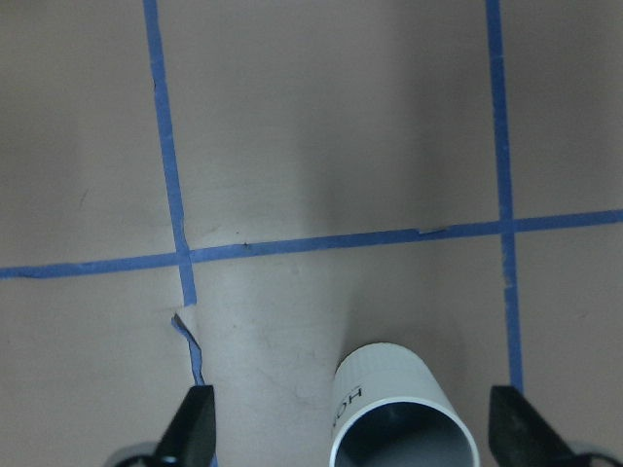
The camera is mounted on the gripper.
Q1. What's the range from the camera to pixel (368, 93)? Tell me briefly.
A1. Seen from the camera, pixel (368, 93) lies at a depth of 30.8 cm.

Q2. dist pixel (546, 151) to pixel (549, 76)? Tell me briefly.
A2. The distance of pixel (546, 151) from pixel (549, 76) is about 5.0 cm.

Q3. I'd like the distance from the camera to pixel (308, 43). Tell me briefly.
A3. In camera coordinates, pixel (308, 43) has a depth of 30.5 cm.

Q4. distance from camera to pixel (520, 19)? Tell me briefly.
A4. The distance from the camera to pixel (520, 19) is 30.0 cm.

